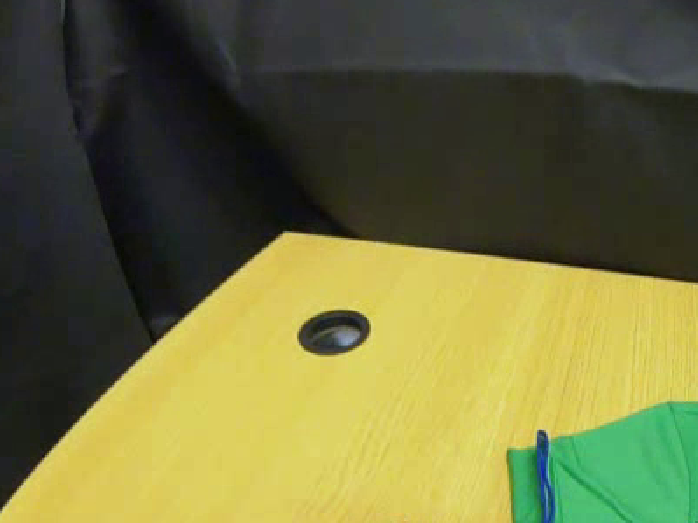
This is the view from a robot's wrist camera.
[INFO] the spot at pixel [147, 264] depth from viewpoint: 26 in
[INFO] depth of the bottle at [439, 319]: no bottle in this image
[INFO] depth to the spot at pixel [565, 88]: 15 in
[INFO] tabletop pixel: [291, 460]
